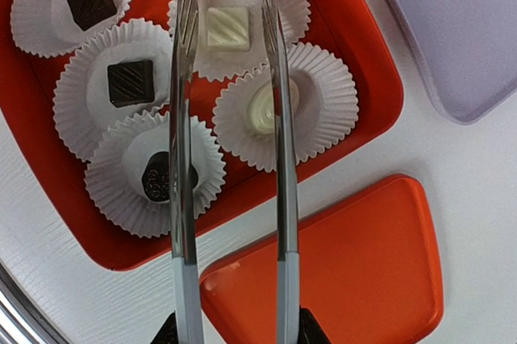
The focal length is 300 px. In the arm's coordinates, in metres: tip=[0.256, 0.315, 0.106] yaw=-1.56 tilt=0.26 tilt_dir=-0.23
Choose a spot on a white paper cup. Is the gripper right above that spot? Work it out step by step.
White paper cup: pixel (119, 162)
Spot straight below the gripper: (226, 215)
Gap right in the image ≈ -0.068 m
Gap up in the image ≈ 0.040 m
Image right, in the arm's axes = (cos(yaw), sin(yaw)) = (cos(-1.56), sin(-1.56)) = (0.011, -1.000)
Image up, in the arm's axes = (-sin(yaw), cos(yaw)) = (1.000, 0.011)
Move = gap right × image right + gap up × image up = -0.068 × (0.011, -1.000) + 0.040 × (1.000, 0.011) = (0.039, 0.068) m
Target = tip + move = (0.256, 0.315) + (0.039, 0.068) = (0.295, 0.383) m
Distance to move = √(0.039² + 0.068²) = 0.078 m
Lined up (within 0.02 m)? 0.078 ≥ 0.02, so no
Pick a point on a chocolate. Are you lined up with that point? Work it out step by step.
Chocolate: pixel (92, 3)
Spot straight below the gripper: (226, 215)
Gap right in the image ≈ -0.079 m
Gap up in the image ≈ 0.140 m
Image right, in the arm's axes = (cos(yaw), sin(yaw)) = (cos(-1.56), sin(-1.56)) = (0.011, -1.000)
Image up, in the arm's axes = (-sin(yaw), cos(yaw)) = (1.000, 0.011)
Move = gap right × image right + gap up × image up = -0.079 × (0.011, -1.000) + 0.140 × (1.000, 0.011) = (0.139, 0.081) m
Target = tip + move = (0.256, 0.315) + (0.139, 0.081) = (0.395, 0.396) m
Distance to move = √(0.139² + 0.081²) = 0.161 m
Lined up (within 0.02 m)? 0.161 ≥ 0.02, so no
